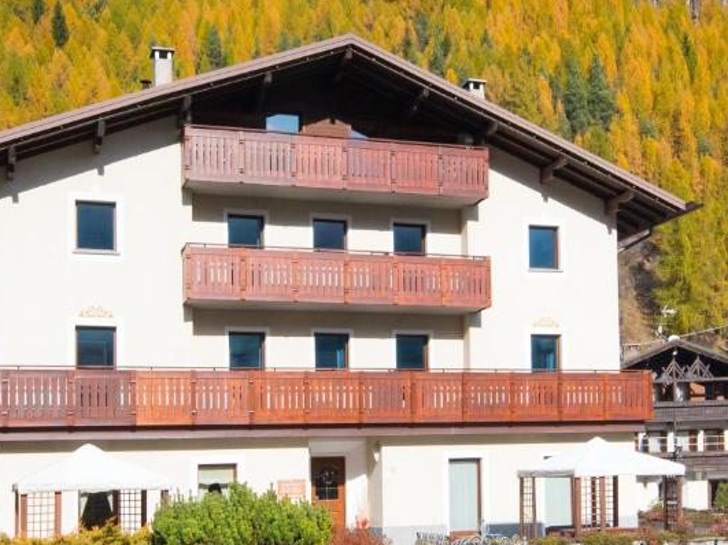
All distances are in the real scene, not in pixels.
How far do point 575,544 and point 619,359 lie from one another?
318 inches

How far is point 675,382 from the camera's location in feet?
167

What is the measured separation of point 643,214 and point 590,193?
1.83m

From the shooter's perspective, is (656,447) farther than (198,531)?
Yes

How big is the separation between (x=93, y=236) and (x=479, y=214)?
9114 mm

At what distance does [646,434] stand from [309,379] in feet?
85.7

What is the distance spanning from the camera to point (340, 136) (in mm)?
31295

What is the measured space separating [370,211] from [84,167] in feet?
22.1

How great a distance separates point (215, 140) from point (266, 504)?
33.0ft

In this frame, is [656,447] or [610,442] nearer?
[610,442]

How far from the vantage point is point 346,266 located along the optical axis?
97.9 ft

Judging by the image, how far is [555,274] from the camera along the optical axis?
32811mm

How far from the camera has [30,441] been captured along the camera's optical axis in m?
27.2

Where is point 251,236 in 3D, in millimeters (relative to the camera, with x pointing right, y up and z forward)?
(-2553, 828, 30757)

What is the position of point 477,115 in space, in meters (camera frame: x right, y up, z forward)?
(2.66, 3.67, 31.46)

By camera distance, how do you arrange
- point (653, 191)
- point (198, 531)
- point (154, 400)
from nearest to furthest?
point (198, 531) < point (154, 400) < point (653, 191)

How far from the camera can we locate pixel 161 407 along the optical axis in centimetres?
2779

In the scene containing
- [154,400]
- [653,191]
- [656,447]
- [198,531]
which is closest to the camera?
[198,531]

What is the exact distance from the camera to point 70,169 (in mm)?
28988

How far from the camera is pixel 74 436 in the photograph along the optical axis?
2742 centimetres

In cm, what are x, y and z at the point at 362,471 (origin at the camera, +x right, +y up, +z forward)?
(-3, -451, 3092)

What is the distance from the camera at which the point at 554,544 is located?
83.8ft

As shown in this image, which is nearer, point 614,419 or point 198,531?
point 198,531
